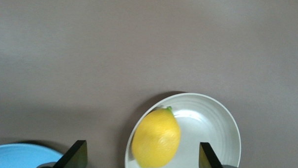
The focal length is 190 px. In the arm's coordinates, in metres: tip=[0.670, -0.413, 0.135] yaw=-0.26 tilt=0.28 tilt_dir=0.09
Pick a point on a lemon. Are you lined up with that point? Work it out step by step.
Lemon: at (156, 138)
Going straight down, the gripper lands at: (126, 119)
Error right in the picture ≈ 0.033 m
Error up in the picture ≈ -0.014 m
Picture right, in the arm's axes = (cos(yaw), sin(yaw)) = (cos(-0.26), sin(-0.26)) = (0.966, -0.257)
Picture up, in the arm's axes = (-sin(yaw), cos(yaw)) = (0.257, 0.966)
Move = error right × picture right + error up × picture up = 0.033 × (0.966, -0.257) + (-0.014) × (0.257, 0.966) = (0.028, -0.022) m
New position = tip + move = (0.670, -0.413) + (0.028, -0.022) = (0.698, -0.435) m
Length of the move = √(0.028² + (-0.022)²) = 0.036 m
Lined up (within 0.02 m)? 0.036 ≥ 0.02, so no
